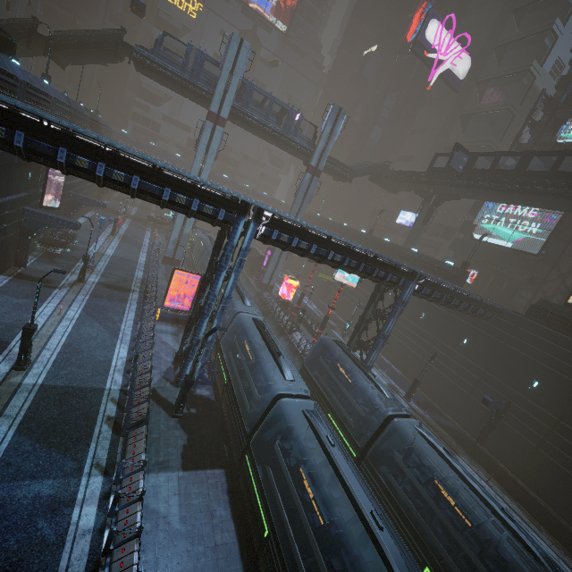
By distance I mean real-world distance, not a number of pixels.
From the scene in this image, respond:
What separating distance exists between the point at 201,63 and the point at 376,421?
38609 mm

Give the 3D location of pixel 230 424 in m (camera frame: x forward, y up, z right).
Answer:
(15.81, -7.68, -3.09)

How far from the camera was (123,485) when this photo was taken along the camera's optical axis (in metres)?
11.1

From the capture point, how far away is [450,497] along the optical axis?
11.8 metres

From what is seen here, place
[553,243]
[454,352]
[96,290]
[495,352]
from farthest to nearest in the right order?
[553,243]
[454,352]
[495,352]
[96,290]

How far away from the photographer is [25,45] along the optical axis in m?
27.6

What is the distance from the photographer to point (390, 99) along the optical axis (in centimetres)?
7069

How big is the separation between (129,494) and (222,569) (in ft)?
14.2

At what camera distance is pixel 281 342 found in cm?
3131

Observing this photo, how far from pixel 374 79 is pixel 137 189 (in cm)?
9089

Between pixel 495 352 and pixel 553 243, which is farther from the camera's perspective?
pixel 553 243

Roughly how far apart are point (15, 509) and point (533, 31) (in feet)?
259

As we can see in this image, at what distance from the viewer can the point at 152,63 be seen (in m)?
30.3

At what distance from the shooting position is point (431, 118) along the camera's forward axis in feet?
200

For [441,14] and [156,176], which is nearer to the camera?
[156,176]

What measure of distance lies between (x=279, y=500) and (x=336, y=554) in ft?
8.89

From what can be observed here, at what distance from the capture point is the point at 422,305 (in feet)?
114

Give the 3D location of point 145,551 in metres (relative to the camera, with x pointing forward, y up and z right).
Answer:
(9.86, -9.17, -4.85)

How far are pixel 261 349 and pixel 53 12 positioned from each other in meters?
85.7

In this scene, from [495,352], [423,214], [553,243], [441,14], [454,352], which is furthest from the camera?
[441,14]

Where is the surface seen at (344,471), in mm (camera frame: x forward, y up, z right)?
(9672, -6272, 1980)

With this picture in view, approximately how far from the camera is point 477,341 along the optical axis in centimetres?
2872
